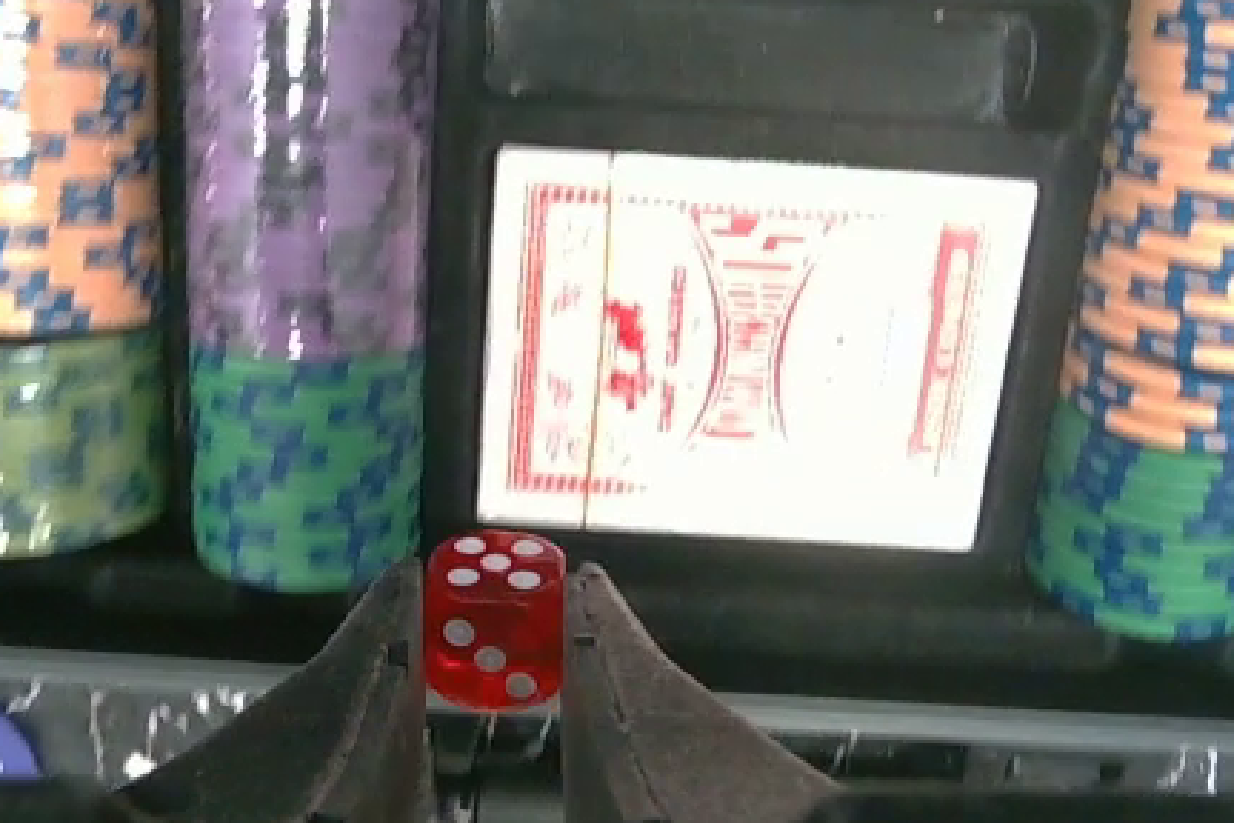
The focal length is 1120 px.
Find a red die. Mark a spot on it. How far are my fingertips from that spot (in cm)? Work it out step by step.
Where the fingertips would meet: pixel (495, 592), depth ≈ 14.9 cm
Red die: pixel (489, 581), depth ≈ 14.0 cm
Ahead = object depth - fingertip depth = 14.0 - 14.9 = -0.9 cm
Right of the fingertips ≈ -0.1 cm
Down from the fingertips ≈ -0.2 cm
Total distance = √(ahead² + right² + down²) = √((-0.9)² + (-0.1)² + (-0.2)²) = 0.9 cm
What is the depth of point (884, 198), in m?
0.18
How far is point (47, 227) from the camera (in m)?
0.17
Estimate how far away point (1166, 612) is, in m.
0.18
